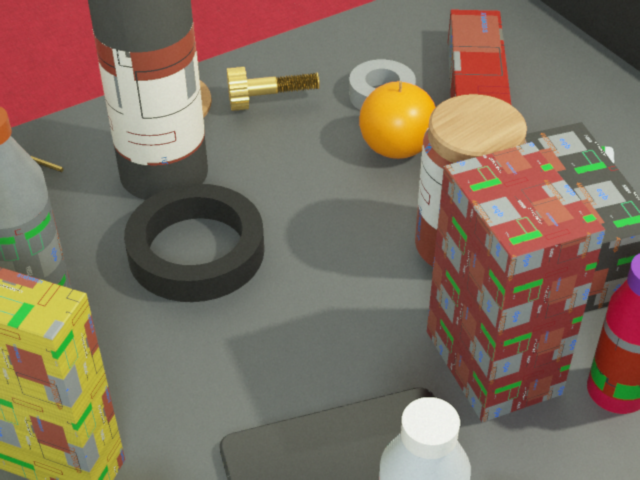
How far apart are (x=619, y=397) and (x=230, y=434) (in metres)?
0.266

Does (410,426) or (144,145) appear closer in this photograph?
(410,426)

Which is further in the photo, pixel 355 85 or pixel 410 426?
pixel 355 85

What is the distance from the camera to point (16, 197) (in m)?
0.709

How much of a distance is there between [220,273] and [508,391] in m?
0.231

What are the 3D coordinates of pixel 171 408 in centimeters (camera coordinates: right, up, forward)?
(-10.3, -11.7, 74.5)

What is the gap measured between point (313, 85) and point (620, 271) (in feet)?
1.114

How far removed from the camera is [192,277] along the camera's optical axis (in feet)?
2.626

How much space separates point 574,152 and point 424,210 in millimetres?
126

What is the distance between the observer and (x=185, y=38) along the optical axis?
2.640 feet

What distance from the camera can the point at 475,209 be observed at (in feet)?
2.130

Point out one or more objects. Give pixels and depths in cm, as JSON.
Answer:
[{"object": "box", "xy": [510, 278], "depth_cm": 63.3}]

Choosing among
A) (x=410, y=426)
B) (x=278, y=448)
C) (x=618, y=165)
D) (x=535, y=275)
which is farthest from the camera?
(x=618, y=165)

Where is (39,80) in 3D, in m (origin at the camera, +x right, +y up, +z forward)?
(-0.534, 0.304, 2.035)

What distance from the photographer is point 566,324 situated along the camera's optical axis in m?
0.691

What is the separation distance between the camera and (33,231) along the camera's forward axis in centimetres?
73.3

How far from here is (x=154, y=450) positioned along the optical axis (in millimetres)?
721

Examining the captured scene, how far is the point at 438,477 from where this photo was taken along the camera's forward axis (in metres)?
0.569
